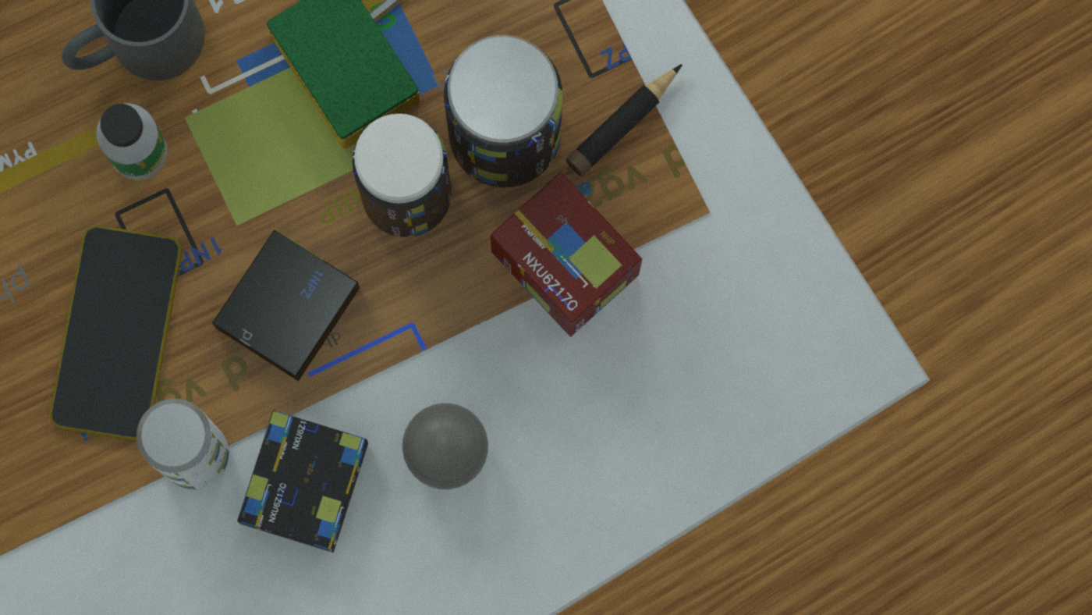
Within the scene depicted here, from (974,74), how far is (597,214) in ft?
3.36

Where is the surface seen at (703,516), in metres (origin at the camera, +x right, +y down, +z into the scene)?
(0.119, 0.158, 2.182)

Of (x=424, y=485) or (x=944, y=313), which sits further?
(x=944, y=313)

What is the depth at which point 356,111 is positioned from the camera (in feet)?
7.17

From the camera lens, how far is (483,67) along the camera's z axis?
2.08 meters

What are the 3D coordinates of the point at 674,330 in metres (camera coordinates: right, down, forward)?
(0.098, 0.018, 2.204)

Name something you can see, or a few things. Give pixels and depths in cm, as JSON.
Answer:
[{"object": "box", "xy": [565, 254], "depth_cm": 213.6}, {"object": "bottle", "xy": [132, 141], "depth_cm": 212.7}]

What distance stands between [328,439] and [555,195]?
249 mm

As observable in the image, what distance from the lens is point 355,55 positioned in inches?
86.37

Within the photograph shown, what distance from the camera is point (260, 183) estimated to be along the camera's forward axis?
7.279 feet

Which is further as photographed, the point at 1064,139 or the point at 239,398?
the point at 1064,139

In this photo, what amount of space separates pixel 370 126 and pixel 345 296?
15.6cm

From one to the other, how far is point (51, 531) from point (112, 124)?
12.33 inches

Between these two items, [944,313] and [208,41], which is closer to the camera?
[208,41]

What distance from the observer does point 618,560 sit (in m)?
2.18

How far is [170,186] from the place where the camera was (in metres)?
2.22

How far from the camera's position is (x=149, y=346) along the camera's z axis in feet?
7.18

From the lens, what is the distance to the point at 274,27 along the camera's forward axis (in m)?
2.20
